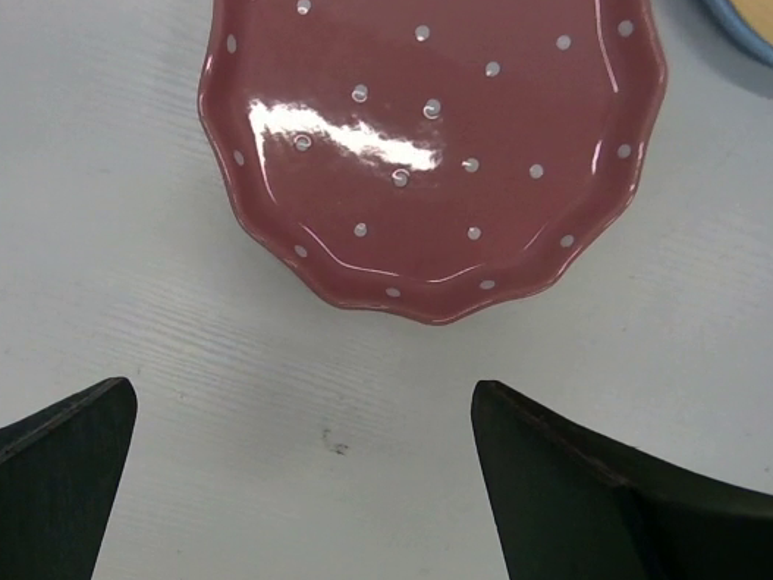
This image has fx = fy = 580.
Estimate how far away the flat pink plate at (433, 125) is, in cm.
24.7
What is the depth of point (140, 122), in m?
0.26
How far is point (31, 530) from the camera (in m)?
0.10
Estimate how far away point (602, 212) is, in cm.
25.3
